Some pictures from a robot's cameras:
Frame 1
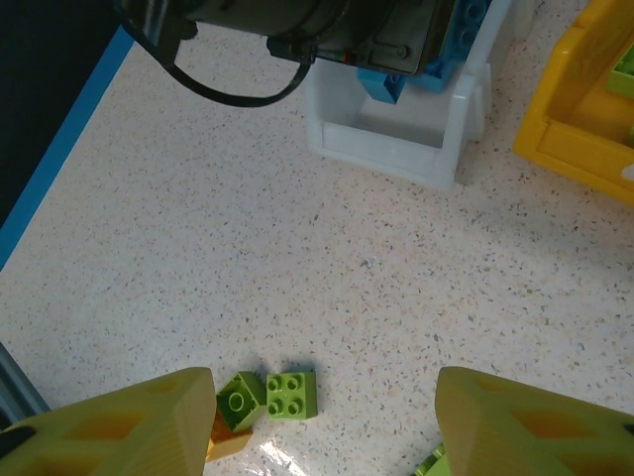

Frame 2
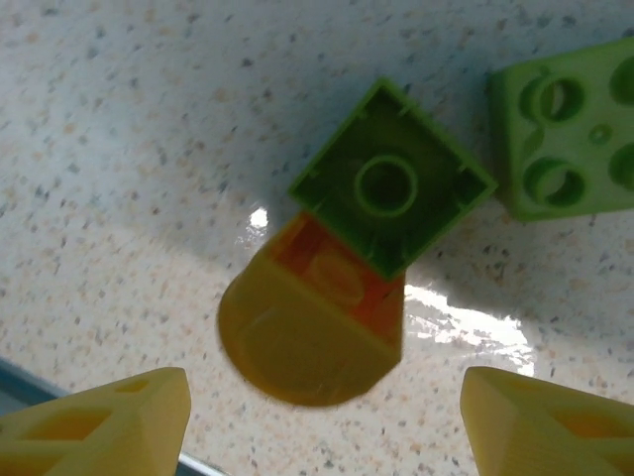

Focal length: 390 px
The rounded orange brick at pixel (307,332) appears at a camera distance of 7.0 centimeters.
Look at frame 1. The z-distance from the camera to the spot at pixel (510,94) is 29.0 centimeters.
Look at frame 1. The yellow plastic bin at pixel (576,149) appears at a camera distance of 22.4 centimeters.
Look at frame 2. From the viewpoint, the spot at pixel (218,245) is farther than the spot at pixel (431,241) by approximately 4.0 centimeters.
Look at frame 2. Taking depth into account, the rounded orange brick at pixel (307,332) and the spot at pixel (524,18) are 8.2 centimeters apart.
